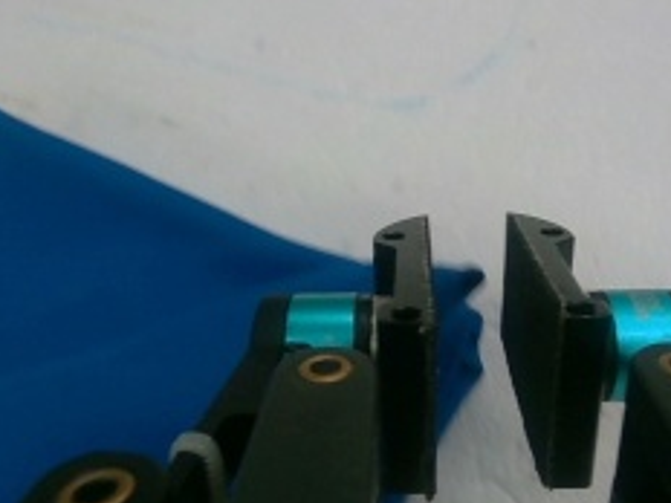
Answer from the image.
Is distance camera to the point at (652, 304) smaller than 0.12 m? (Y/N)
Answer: Y
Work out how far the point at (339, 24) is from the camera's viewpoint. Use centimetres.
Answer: approx. 20.6 cm
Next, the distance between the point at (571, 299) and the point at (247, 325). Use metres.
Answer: approx. 0.092 m
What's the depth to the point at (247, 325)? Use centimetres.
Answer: approx. 15.4 cm
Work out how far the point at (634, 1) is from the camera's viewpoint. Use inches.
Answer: approx. 7.2 in
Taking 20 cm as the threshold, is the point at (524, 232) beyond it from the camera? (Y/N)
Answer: N
